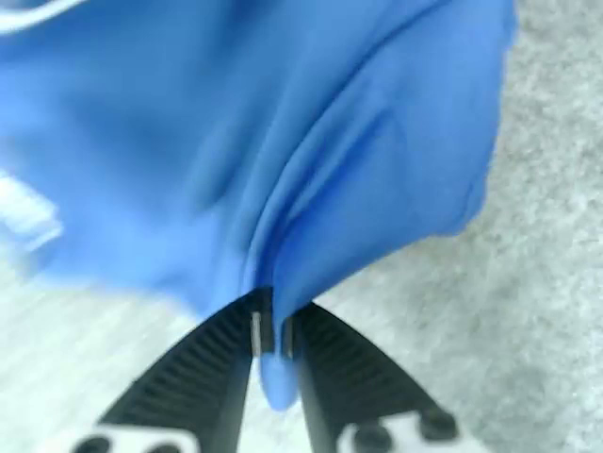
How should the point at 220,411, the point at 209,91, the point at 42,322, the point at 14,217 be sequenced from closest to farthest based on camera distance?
the point at 220,411, the point at 209,91, the point at 14,217, the point at 42,322

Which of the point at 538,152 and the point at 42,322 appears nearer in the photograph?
the point at 538,152

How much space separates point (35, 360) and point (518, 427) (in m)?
0.232

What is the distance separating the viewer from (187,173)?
0.500 ft

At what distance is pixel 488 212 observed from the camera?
16.5cm

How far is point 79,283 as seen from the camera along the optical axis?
17.6 cm

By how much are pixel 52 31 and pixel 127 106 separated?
29 millimetres

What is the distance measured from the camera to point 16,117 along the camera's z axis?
0.142 meters

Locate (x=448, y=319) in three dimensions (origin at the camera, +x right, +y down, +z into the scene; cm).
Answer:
(6.6, 4.0, 18.7)

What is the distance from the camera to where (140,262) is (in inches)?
6.48

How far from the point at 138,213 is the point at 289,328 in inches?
2.99

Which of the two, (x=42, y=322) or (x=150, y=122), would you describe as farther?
(x=42, y=322)

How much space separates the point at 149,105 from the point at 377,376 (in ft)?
0.363

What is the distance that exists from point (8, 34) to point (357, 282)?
14.9 cm

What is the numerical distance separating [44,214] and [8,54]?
0.055 meters

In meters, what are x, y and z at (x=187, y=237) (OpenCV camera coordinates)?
(-0.043, 0.004, 0.162)

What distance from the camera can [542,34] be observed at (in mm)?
136

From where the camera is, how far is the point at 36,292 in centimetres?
17.8

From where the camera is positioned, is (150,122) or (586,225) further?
(586,225)

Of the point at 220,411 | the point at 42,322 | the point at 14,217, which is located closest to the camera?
the point at 220,411

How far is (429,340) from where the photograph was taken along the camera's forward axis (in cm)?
19.2

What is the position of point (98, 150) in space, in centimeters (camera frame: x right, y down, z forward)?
(-7.0, -2.7, 14.9)

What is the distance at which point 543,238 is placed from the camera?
0.170 meters
